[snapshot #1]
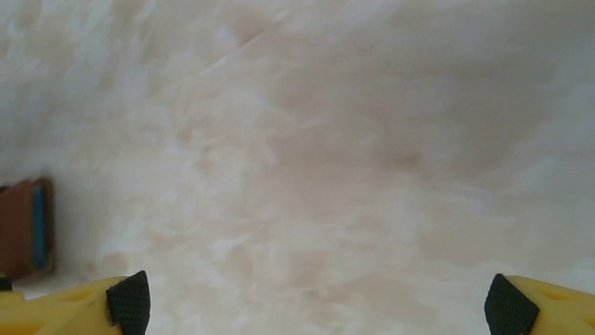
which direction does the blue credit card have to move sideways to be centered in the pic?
right
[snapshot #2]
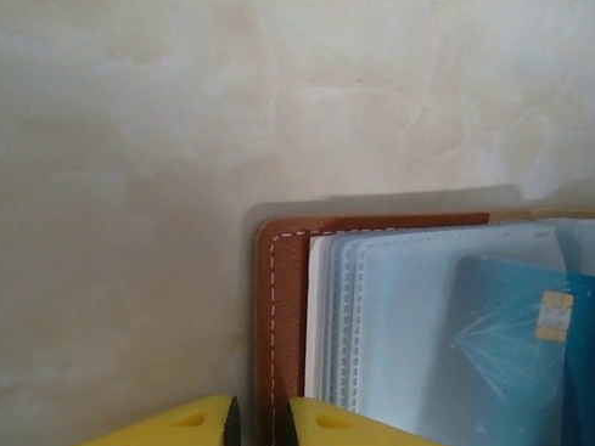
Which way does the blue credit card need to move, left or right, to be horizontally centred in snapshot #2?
left
